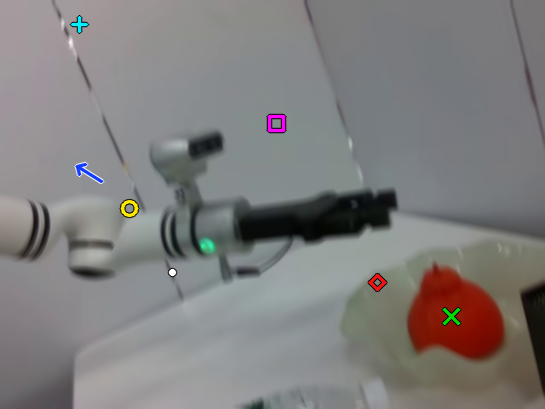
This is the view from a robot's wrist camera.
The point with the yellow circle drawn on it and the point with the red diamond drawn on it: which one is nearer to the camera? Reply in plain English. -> The closer one is the point with the red diamond drawn on it.
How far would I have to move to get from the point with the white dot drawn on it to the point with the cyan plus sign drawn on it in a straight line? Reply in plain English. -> They're about 41.8 centimetres apart.
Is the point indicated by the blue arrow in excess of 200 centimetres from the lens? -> no
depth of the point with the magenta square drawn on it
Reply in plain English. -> About 92.1 centimetres from the camera.
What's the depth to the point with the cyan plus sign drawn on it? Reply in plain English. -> Depth: 78.9 centimetres.
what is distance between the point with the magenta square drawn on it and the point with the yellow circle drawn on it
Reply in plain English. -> Around 29.6 centimetres.
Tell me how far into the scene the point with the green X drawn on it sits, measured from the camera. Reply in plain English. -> I'd estimate 45.7 centimetres.
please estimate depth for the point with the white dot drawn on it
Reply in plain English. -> 88.2 centimetres from the camera.
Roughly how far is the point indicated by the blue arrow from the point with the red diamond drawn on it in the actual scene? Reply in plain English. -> Roughly 50.8 centimetres.
